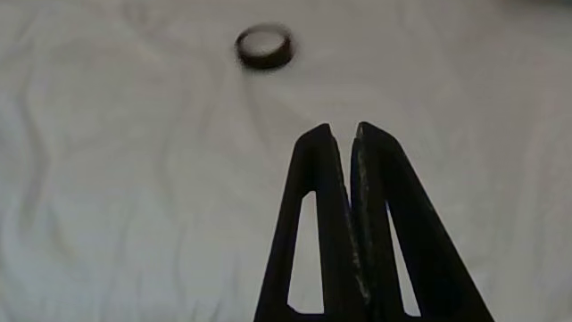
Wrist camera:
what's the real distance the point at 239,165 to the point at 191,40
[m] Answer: approximately 0.211 metres
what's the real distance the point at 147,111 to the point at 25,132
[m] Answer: approximately 0.098 metres
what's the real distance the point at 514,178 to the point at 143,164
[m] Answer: approximately 0.265 metres
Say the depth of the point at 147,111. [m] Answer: approximately 0.490 metres
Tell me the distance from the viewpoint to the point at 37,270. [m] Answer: approximately 0.386 metres
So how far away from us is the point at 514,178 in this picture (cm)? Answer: approximately 35.0 centimetres
